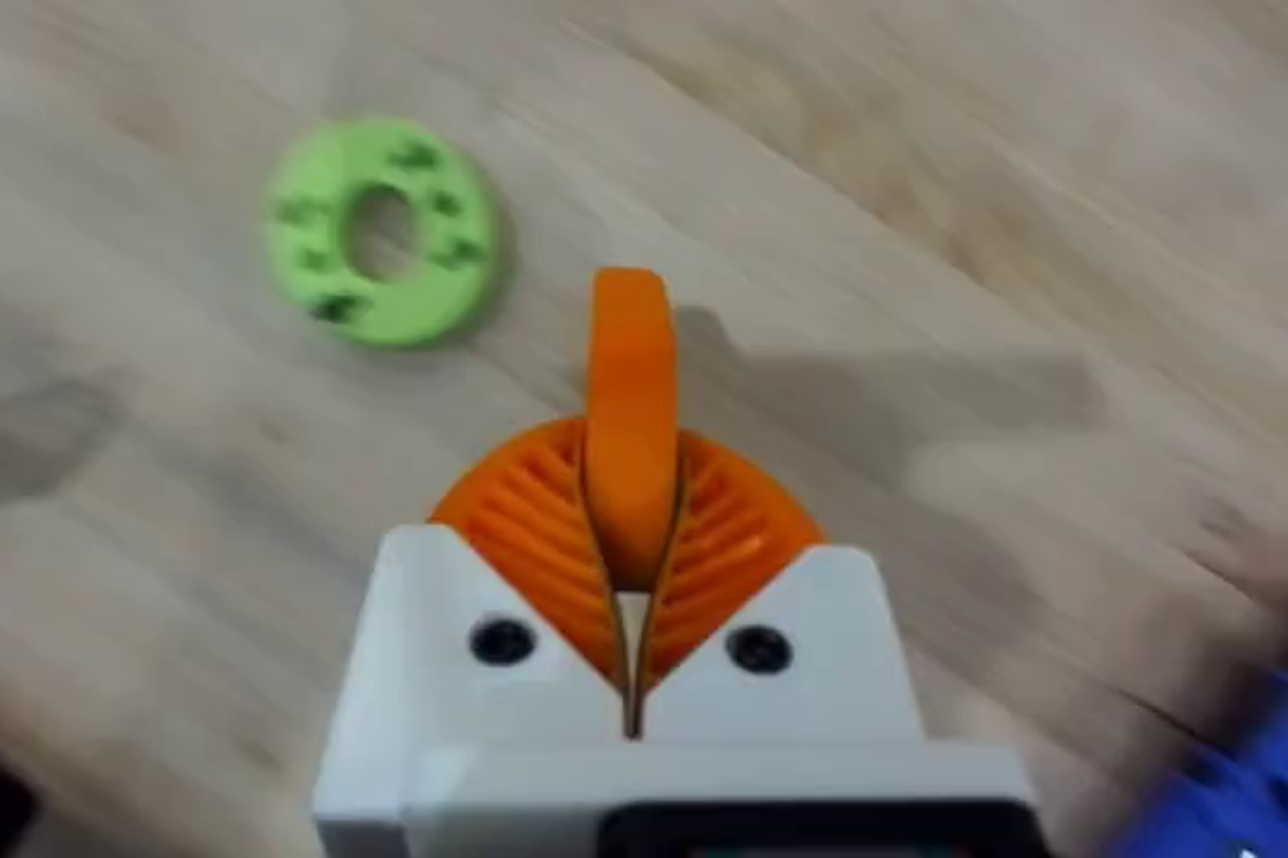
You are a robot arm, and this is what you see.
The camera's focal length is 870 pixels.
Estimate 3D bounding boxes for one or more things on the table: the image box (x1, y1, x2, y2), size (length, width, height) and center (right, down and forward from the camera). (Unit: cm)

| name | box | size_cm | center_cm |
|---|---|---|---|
| green ring | [267, 117, 499, 346] | [8.7, 8.5, 2.2] | [-10.2, -7.7, 34.4] |

